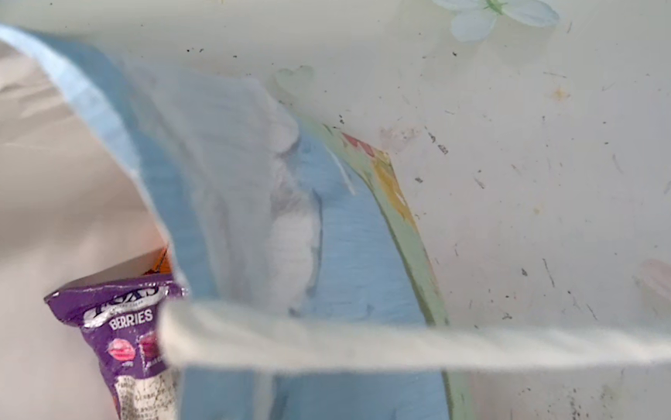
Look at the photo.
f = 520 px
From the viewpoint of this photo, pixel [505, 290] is 38.3 centimetres away.
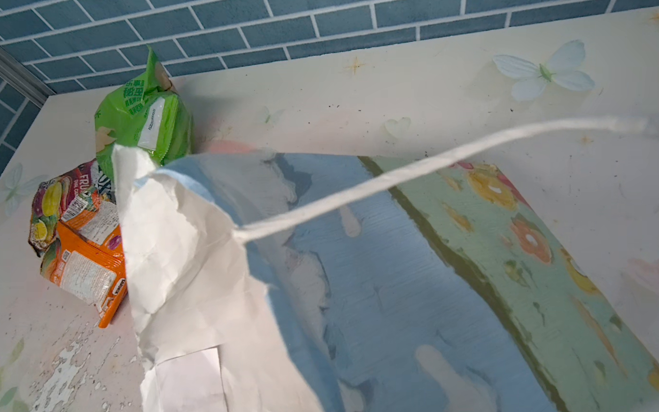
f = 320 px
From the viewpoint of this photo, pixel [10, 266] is 50.8 centimetres away.
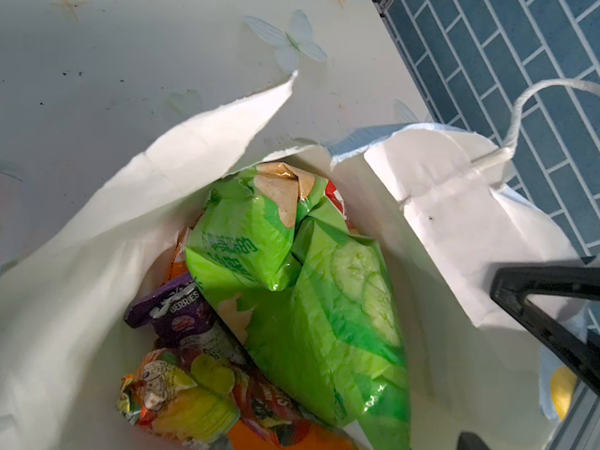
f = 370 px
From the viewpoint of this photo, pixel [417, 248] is 18.5 centimetres away.
